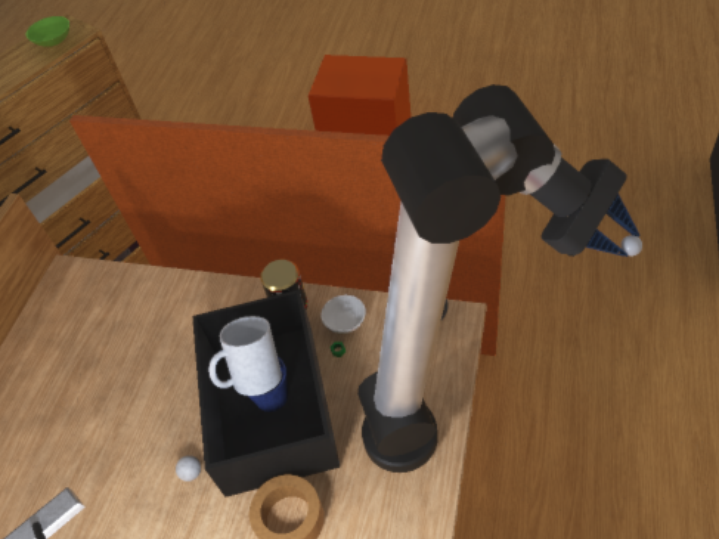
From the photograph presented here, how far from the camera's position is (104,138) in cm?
164.2

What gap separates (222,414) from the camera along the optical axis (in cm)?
129.8

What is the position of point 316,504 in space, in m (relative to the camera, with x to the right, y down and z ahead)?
(-0.068, 0.371, 1.129)

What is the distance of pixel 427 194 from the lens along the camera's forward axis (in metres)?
0.710

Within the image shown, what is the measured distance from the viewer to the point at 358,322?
4.528ft

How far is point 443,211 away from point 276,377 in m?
0.573

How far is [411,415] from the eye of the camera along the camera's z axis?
3.590ft

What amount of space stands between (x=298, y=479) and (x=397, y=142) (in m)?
0.634

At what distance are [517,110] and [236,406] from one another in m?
0.745

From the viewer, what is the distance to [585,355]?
1.984m

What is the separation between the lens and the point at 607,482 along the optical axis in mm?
1762

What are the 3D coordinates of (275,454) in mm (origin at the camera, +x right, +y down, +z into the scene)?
(-132, 290, 1122)

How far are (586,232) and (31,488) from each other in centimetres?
102.7

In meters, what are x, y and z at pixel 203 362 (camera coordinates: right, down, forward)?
(-0.275, 0.164, 1.256)

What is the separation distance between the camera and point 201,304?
4.795 ft

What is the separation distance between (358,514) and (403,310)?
0.435 m

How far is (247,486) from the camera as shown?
3.904ft
